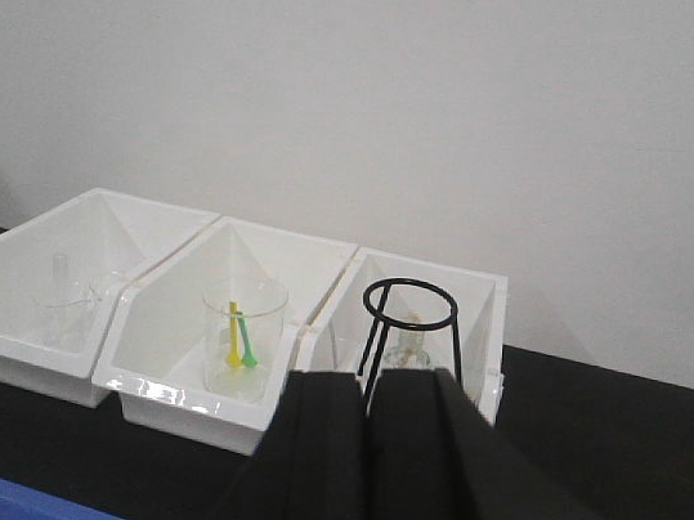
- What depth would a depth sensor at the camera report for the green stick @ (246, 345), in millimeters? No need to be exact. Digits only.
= 580
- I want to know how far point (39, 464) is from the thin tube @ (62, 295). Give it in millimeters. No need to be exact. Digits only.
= 208
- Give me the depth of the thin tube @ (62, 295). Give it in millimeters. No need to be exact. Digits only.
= 668
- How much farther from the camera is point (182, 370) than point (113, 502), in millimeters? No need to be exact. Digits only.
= 138
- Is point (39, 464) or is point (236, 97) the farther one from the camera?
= point (236, 97)
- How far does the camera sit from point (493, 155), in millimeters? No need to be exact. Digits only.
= 648
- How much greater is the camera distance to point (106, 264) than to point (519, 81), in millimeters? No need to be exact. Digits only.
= 120
